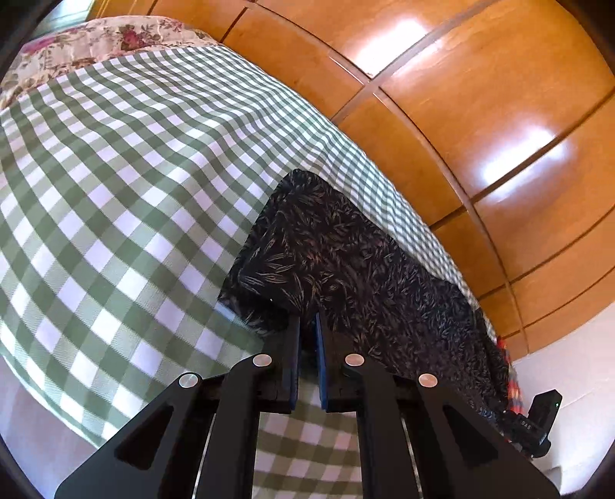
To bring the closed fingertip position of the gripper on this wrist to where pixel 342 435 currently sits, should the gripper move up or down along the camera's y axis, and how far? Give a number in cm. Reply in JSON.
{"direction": "down", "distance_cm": 10.2}

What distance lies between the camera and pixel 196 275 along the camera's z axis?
5.43 inches

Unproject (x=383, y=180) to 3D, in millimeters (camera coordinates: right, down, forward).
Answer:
(180, -176, 505)

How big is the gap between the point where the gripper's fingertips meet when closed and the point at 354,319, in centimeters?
6.6

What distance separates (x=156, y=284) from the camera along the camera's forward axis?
0.381 feet

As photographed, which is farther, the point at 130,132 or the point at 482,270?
the point at 482,270

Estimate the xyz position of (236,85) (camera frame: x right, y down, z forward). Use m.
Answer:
(-0.116, -0.291, 0.311)

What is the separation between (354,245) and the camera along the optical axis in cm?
23.0

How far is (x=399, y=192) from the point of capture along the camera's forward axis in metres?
0.610

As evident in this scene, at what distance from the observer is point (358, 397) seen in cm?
6.6

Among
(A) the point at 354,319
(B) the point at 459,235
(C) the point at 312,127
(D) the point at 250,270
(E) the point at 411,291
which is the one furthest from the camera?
(B) the point at 459,235

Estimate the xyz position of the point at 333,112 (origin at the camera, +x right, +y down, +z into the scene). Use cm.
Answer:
(7.3, -37.2, 52.6)

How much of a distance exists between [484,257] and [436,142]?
43.1cm

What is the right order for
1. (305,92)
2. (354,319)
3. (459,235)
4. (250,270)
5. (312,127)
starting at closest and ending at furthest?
1. (250,270)
2. (354,319)
3. (312,127)
4. (305,92)
5. (459,235)

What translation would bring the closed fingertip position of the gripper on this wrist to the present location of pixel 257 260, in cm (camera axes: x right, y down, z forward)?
(-2.9, -3.2, 1.6)

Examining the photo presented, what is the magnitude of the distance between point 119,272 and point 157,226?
0.041 meters

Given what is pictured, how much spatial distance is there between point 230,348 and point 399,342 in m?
0.165

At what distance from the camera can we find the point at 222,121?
23.2 centimetres

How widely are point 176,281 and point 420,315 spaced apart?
278 millimetres

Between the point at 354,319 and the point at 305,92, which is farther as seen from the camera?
the point at 305,92

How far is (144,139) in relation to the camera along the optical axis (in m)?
0.149

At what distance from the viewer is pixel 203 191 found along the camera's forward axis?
0.171m

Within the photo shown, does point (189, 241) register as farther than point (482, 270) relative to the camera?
No

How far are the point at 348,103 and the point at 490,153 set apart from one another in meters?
0.406

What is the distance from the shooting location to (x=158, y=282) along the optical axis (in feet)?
0.385

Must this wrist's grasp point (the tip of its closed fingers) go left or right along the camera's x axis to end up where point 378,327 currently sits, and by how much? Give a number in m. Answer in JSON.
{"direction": "right", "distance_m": 0.067}

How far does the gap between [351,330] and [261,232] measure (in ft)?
0.331
